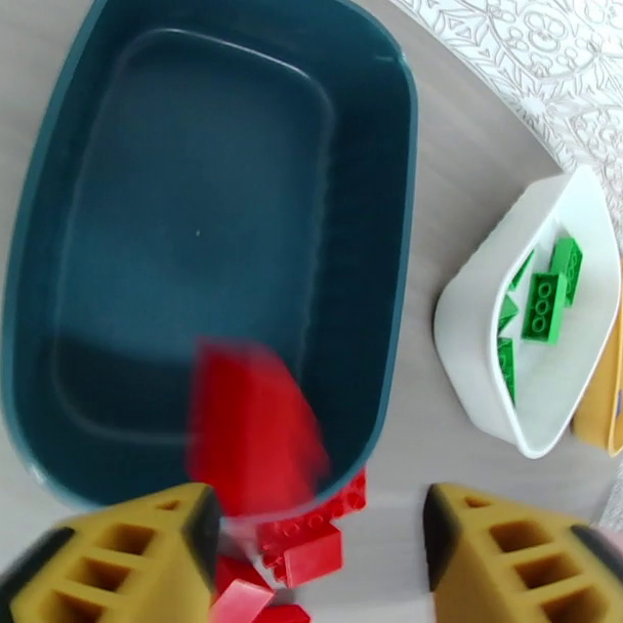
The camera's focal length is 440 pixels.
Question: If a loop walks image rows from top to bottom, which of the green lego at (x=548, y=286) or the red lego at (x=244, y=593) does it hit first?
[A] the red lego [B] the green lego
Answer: B

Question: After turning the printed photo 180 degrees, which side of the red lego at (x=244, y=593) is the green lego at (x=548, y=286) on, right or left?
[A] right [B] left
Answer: B

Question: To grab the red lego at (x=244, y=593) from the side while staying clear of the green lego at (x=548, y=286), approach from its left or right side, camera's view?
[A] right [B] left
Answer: B

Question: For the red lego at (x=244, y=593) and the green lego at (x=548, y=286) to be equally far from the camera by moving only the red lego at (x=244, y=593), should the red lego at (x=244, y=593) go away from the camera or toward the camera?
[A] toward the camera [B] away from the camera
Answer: B

